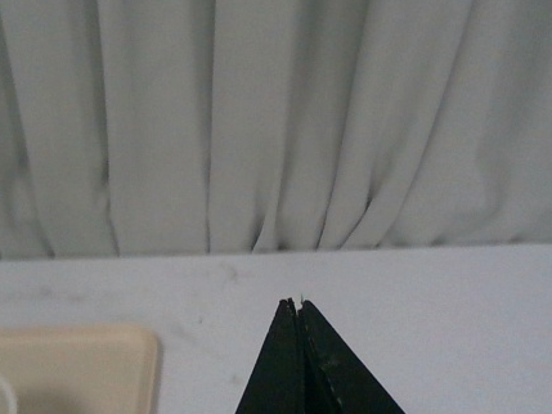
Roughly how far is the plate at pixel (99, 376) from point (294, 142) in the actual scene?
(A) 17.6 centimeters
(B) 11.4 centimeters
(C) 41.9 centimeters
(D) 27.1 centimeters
(D) 27.1 centimeters
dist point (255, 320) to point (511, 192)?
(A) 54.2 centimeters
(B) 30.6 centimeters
(B) 30.6 centimeters
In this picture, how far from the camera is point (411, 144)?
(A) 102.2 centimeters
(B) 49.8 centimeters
(B) 49.8 centimeters
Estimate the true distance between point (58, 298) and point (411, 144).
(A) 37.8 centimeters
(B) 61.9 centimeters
(A) 37.8 centimeters
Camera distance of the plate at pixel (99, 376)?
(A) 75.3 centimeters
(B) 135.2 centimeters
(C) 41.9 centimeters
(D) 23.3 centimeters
(C) 41.9 centimeters
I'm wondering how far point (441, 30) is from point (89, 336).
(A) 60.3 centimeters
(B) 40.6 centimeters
(B) 40.6 centimeters
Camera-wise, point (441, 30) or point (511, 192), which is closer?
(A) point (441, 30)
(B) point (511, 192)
(A) point (441, 30)
